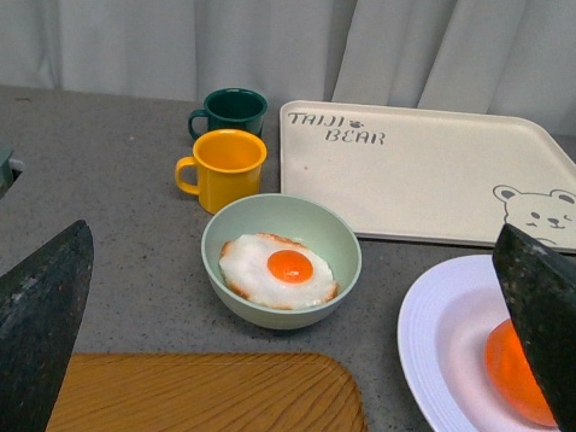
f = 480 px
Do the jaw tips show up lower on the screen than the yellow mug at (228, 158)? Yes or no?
yes
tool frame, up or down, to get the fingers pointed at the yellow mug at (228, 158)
down
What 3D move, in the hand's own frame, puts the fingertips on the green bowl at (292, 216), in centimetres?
3.6 centimeters right, 22.1 centimeters down, 29.2 centimeters forward
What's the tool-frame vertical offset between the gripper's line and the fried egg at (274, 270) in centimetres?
23.7 centimeters down
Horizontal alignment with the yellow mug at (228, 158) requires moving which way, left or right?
left
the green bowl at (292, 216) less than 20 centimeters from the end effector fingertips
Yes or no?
no
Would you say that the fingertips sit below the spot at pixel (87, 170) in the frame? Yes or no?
yes
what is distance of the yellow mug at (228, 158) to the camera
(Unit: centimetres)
54.1 centimeters
